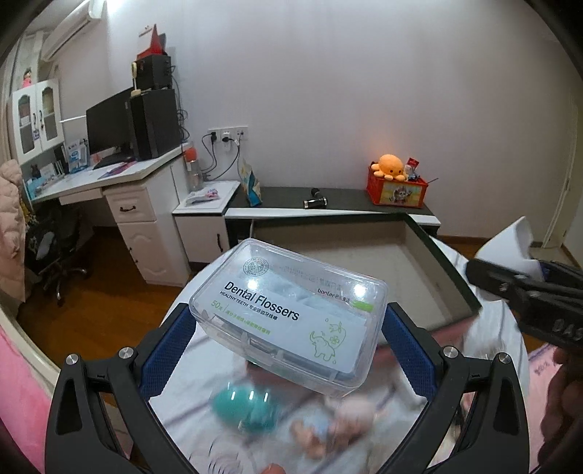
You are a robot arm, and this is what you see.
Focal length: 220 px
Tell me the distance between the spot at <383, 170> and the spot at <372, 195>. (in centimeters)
My estimate is 17.1 cm.

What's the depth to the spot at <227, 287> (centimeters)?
It's roughly 10.4 cm from the lens.

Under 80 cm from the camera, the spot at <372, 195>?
No

